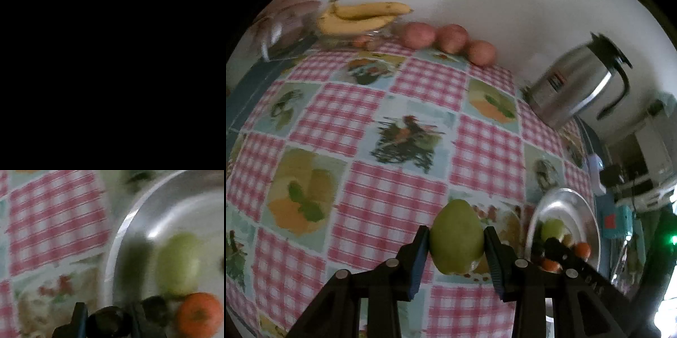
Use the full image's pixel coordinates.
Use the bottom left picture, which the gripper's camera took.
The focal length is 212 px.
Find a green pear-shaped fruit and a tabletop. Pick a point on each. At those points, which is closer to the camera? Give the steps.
Green pear-shaped fruit: pixel (178, 264), depth ≈ 14.5 cm
Tabletop: pixel (52, 210), depth ≈ 23.4 cm
Compare the depths: 14.5 < 23.4
Closer: green pear-shaped fruit
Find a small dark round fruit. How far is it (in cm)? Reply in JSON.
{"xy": [107, 325], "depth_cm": 10.6}
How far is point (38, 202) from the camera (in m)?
0.245
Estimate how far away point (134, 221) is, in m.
0.172
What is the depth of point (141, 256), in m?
0.180
